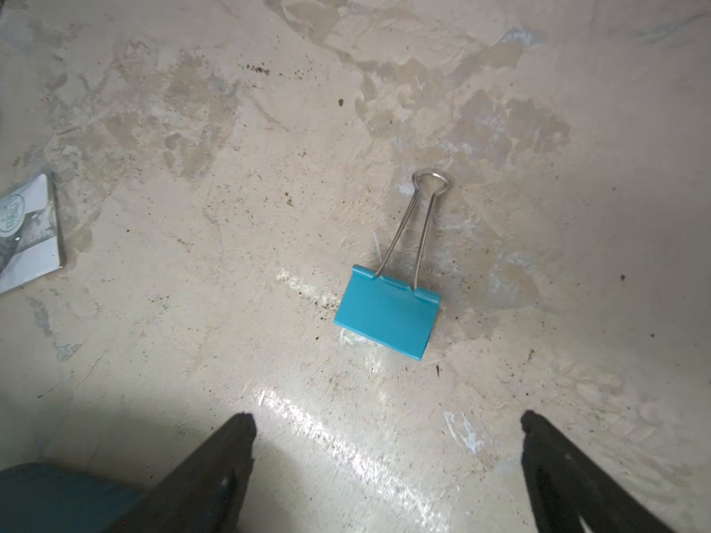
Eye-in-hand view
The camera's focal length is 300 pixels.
Prompt: What's the remaining forward stroke to the teal binder clip near x=387, y=309? (Unit: cm) Return JSON.
Response: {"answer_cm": 7.1}

